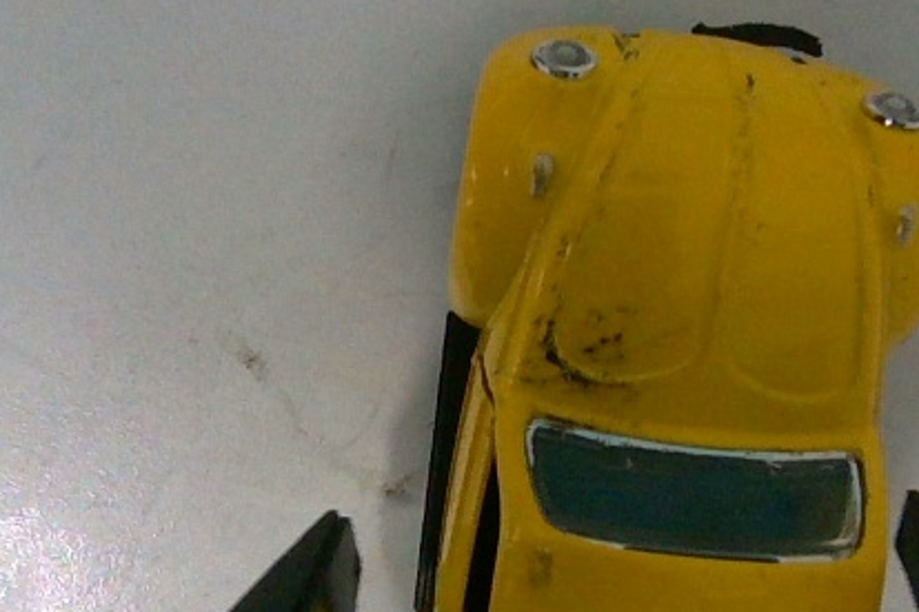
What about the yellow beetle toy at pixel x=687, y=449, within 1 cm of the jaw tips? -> No.
